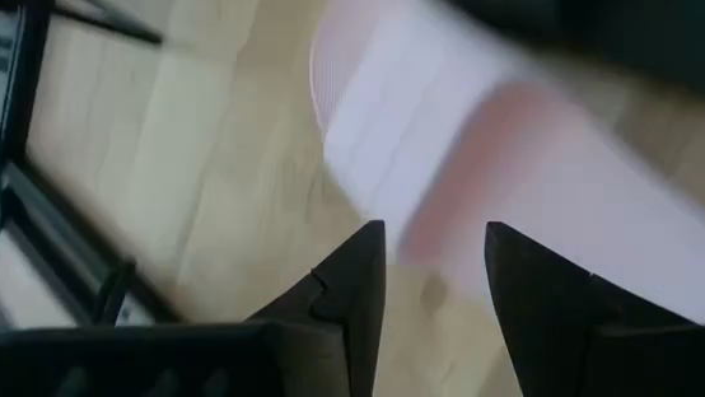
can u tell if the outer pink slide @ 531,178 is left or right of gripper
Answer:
I'd say right.
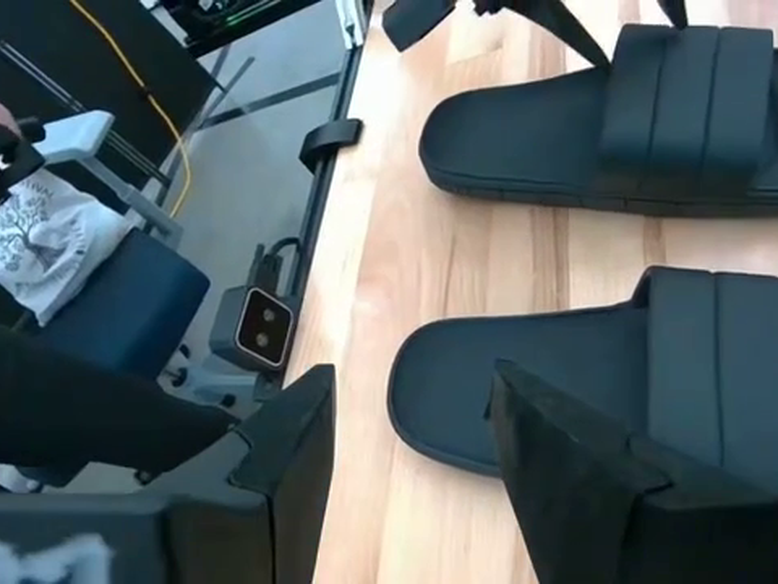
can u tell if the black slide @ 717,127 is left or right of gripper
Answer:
I'd say right.
